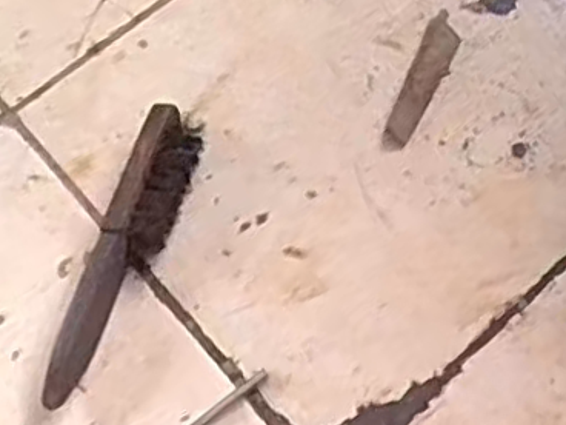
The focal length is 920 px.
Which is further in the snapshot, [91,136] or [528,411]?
[91,136]

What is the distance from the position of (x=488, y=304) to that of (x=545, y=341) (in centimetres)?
4.6

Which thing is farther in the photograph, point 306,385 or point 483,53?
point 483,53

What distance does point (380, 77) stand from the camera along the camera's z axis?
0.723 meters

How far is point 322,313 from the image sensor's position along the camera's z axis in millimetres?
649

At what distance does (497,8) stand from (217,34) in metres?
0.232

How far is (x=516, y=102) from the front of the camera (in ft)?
2.275

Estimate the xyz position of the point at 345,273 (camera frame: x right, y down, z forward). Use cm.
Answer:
(4.5, 4.4, 65.8)

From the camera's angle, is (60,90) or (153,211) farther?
(60,90)

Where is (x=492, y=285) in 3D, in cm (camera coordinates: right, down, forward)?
(14.8, 5.2, 63.8)

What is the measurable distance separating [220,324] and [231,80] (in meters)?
0.204

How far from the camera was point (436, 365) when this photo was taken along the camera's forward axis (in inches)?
24.29

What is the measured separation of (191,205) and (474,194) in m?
0.212

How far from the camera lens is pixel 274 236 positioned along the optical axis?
679 mm

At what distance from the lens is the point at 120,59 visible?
0.775 meters

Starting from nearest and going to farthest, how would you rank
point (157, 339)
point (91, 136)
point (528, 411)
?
point (528, 411) → point (157, 339) → point (91, 136)

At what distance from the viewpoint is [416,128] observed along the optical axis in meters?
0.699

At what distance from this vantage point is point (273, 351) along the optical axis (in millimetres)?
644

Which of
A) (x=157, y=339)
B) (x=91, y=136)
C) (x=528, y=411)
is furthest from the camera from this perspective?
(x=91, y=136)

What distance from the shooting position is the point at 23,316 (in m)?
0.688

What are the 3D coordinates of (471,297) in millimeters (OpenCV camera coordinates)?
(132, 60, 635)

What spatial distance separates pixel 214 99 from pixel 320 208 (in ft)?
0.434

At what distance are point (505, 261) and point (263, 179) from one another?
0.192 m
